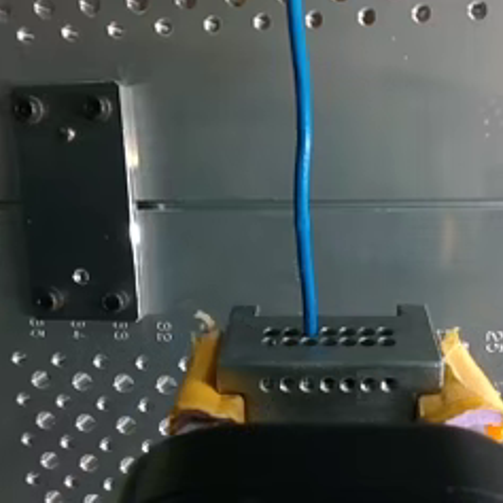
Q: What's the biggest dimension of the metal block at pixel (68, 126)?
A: Roughly 0.097 meters at its longest.
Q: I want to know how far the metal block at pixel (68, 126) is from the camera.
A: About 0.262 meters.
